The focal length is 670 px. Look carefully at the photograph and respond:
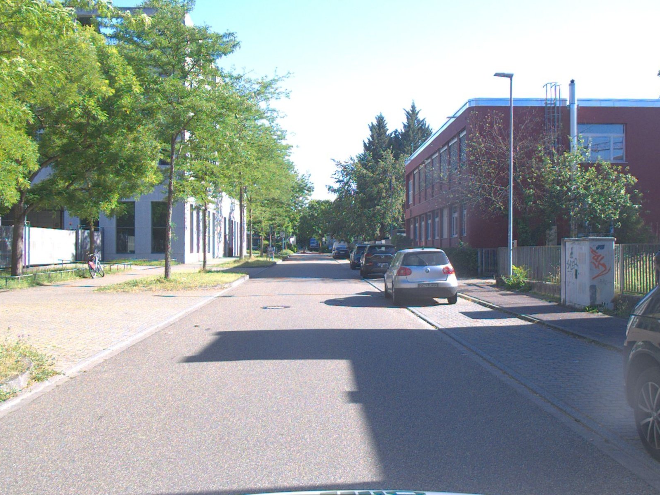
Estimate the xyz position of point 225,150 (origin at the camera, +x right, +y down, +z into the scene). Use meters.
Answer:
(-4.05, -3.58, 25.86)

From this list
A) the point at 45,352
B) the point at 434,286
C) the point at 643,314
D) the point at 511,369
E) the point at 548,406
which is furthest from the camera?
the point at 434,286

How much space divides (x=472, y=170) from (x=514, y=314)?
65.2ft

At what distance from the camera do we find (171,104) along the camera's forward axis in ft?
82.8

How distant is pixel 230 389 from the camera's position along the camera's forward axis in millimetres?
7282

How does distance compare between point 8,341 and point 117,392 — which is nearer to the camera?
point 117,392

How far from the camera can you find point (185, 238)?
51289 mm

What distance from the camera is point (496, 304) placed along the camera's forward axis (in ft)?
55.6

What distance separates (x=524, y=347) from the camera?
1040 centimetres

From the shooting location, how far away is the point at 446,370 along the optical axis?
334 inches

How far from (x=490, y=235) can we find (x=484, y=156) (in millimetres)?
3990

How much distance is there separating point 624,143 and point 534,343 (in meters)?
28.3

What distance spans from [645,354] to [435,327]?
8.06m

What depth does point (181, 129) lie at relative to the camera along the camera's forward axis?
22.5 metres

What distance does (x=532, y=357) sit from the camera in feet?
30.8

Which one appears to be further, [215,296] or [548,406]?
[215,296]

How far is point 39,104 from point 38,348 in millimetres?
11033

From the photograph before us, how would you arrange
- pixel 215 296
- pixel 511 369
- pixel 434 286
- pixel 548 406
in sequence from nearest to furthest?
pixel 548 406 → pixel 511 369 → pixel 434 286 → pixel 215 296

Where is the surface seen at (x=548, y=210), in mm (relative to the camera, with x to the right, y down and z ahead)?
(10406, -1694, 31645)

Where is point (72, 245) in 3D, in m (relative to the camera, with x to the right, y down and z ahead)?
(-17.16, -0.13, 44.65)

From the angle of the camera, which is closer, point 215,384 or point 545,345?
point 215,384

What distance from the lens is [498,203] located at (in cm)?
3084

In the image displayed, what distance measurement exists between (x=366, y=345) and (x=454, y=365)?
2008 mm
